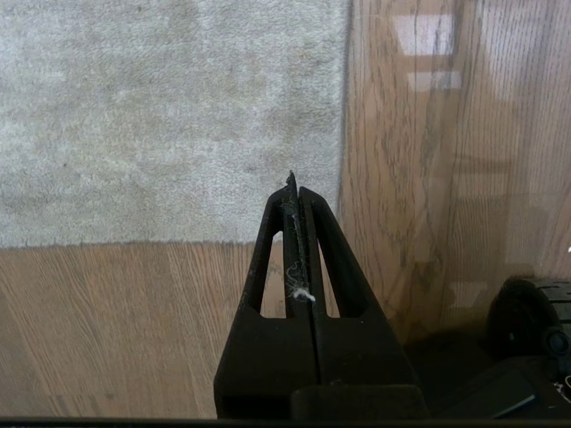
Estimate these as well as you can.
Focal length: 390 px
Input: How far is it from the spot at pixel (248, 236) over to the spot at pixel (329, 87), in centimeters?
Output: approx. 19.5 centimeters
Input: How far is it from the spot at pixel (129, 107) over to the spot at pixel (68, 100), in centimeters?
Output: approx. 7.0 centimeters
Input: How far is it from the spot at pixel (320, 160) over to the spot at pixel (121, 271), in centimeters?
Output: approx. 30.9 centimeters
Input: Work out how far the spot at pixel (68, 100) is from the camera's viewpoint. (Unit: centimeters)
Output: approx. 42.0 centimeters
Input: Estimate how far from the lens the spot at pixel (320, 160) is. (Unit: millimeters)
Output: approx. 449 millimeters
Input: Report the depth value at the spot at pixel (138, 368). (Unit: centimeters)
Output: approx. 58.4 centimeters
